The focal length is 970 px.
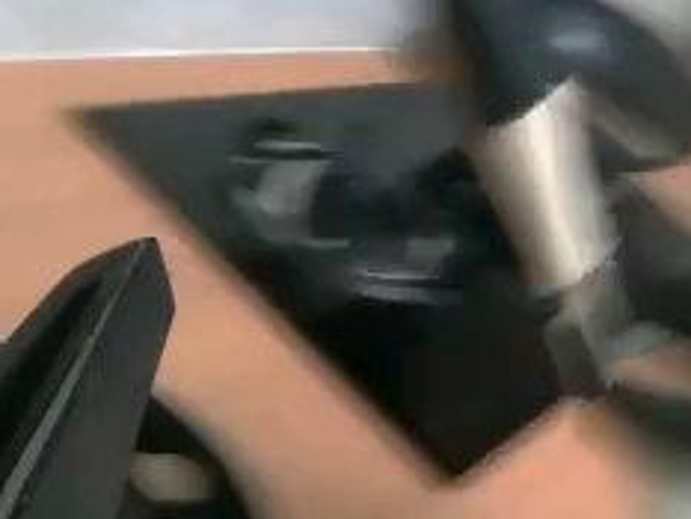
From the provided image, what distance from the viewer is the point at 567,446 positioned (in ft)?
2.404

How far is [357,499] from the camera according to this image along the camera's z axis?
57.6cm

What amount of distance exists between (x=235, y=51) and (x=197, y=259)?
14.53 inches

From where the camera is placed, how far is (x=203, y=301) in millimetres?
650

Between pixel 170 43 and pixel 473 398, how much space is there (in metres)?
0.440

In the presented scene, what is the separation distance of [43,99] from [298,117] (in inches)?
9.63

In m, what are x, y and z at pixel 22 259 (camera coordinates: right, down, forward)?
(-0.191, 0.001, 0.600)

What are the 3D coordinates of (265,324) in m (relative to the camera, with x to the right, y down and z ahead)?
(-0.052, 0.045, 0.665)

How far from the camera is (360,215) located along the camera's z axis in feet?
2.684

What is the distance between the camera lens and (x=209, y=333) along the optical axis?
0.629 metres

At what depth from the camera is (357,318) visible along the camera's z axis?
0.722 m

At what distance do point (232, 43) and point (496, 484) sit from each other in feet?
1.761

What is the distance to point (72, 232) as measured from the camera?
642mm

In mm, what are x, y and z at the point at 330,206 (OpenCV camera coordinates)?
(-9, -43, 798)

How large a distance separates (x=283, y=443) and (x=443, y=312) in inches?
9.66

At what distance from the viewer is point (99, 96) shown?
2.616ft

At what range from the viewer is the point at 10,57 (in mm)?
804
